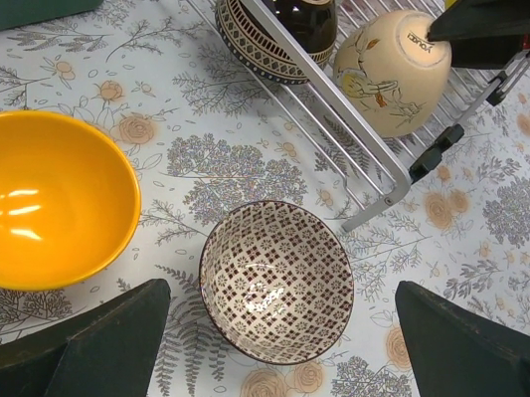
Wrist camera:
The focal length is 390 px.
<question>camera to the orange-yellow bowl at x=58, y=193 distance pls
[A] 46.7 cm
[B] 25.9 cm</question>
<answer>B</answer>
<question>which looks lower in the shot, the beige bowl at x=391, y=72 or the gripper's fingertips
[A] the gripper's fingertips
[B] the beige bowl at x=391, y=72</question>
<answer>A</answer>
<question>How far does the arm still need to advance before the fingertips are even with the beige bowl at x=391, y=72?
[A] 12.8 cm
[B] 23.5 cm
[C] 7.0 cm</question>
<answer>B</answer>
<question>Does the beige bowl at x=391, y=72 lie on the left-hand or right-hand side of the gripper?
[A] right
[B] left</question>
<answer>A</answer>
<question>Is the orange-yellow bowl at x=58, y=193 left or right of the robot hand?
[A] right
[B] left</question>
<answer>B</answer>
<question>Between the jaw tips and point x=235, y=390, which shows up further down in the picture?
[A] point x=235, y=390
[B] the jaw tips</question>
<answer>A</answer>
